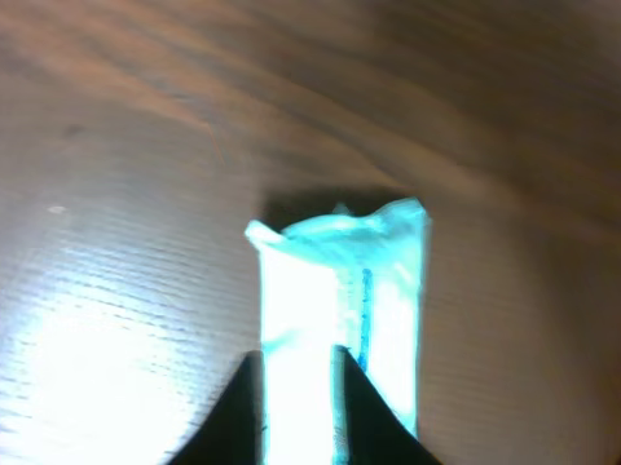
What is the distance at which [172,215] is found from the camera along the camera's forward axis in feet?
0.608

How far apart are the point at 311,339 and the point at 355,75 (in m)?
0.125

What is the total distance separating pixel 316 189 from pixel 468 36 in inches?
4.07

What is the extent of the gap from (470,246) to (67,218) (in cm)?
19.2

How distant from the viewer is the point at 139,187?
0.181m

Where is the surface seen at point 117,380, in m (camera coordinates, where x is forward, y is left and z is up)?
(0.190, 0.090, -0.069)

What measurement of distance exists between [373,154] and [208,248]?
8.9 cm

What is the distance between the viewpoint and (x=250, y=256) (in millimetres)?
196

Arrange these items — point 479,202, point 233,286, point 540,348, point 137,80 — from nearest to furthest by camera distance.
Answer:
point 137,80, point 233,286, point 479,202, point 540,348

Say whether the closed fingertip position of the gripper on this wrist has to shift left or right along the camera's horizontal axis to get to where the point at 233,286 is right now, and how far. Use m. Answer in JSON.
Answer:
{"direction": "left", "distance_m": 0.031}

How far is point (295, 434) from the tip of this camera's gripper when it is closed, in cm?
12.4

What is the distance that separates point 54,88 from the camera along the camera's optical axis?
0.551ft

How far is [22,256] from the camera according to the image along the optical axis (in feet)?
0.572

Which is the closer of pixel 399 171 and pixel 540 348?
pixel 399 171

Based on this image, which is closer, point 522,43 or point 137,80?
point 137,80

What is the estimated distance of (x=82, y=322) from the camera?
184 millimetres

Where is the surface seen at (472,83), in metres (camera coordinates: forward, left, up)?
(0.207, -0.078, 0.072)

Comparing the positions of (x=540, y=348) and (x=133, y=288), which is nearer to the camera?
(x=133, y=288)

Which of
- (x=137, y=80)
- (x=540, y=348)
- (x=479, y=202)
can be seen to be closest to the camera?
(x=137, y=80)

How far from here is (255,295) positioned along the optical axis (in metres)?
0.198

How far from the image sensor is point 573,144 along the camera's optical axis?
22.3 centimetres

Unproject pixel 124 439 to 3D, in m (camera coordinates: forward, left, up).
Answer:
(0.195, 0.089, -0.099)

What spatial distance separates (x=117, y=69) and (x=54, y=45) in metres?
0.026

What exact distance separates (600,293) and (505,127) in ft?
0.363

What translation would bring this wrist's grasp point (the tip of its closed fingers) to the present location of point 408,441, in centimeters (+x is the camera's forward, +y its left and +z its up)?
(-3.6, -1.9, 0.5)

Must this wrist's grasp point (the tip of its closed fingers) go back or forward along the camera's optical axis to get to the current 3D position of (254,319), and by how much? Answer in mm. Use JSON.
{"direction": "forward", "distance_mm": 105}

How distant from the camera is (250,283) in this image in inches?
7.76
